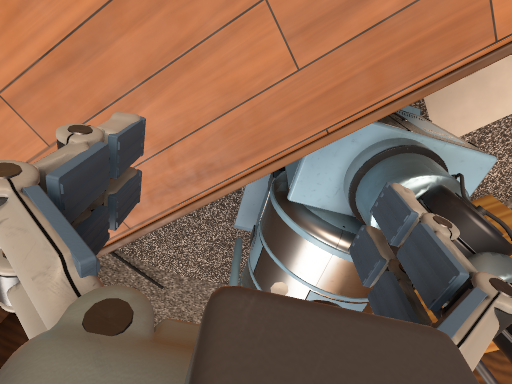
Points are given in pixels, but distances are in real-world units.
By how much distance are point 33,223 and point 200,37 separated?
35.5 centimetres

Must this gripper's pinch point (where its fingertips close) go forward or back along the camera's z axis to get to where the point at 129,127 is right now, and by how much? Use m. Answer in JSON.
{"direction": "back", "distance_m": 0.032}

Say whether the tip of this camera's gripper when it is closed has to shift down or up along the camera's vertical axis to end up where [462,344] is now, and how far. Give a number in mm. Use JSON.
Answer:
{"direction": "down", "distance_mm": 36}

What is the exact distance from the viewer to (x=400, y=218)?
0.127 metres

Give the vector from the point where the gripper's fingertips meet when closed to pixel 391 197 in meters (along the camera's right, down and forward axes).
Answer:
(0.063, 0.003, -0.014)

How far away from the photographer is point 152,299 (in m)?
1.785

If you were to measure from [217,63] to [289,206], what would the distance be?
421 mm

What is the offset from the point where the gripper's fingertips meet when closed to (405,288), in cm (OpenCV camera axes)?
(6.2, 4.1, -2.9)

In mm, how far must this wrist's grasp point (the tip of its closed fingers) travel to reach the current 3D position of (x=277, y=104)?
274

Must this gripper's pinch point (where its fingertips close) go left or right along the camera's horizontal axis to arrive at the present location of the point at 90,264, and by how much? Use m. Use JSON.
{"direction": "left", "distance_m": 0.036}

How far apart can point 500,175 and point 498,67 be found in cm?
48.9

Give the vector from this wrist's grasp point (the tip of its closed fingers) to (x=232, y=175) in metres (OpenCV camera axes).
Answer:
(-0.039, -0.026, 0.303)

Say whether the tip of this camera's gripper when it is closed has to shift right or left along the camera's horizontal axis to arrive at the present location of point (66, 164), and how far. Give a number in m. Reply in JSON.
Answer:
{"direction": "left", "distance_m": 0.058}

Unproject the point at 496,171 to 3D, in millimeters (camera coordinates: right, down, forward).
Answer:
(1069, -91, 1271)

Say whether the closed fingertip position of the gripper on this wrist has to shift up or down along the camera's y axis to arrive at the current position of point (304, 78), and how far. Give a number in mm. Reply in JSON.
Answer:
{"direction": "up", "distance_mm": 149}

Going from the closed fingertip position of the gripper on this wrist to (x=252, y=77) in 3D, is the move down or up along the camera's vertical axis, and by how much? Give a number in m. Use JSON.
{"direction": "up", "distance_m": 0.151}

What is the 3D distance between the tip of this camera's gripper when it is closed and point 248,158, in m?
0.292

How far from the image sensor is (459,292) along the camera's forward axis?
9.6 cm

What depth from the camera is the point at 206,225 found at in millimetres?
1477

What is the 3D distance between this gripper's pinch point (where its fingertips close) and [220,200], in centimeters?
126.0
